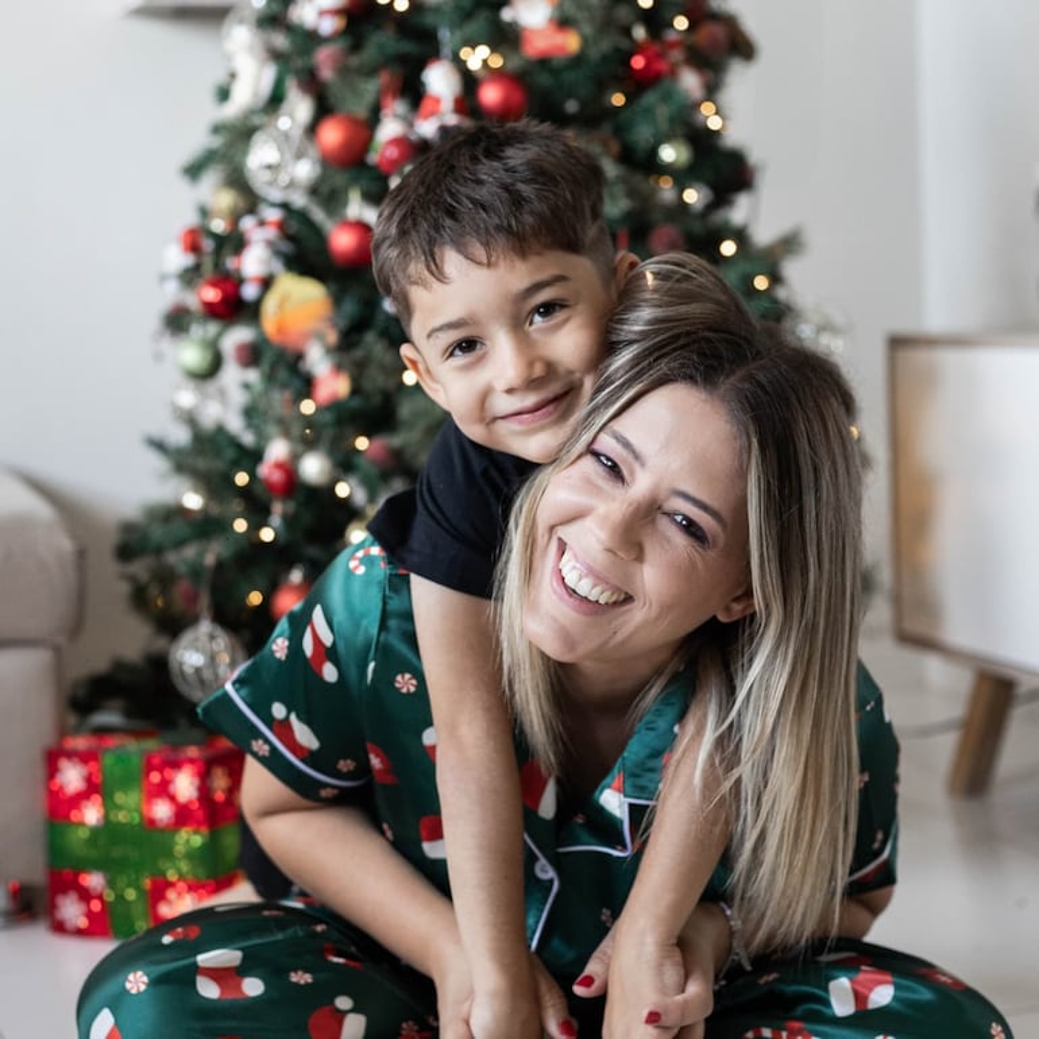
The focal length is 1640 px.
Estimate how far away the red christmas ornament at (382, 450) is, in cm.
210.9
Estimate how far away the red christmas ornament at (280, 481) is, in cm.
217.4
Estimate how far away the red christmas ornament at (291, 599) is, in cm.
220.3
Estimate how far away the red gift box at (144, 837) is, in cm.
194.6
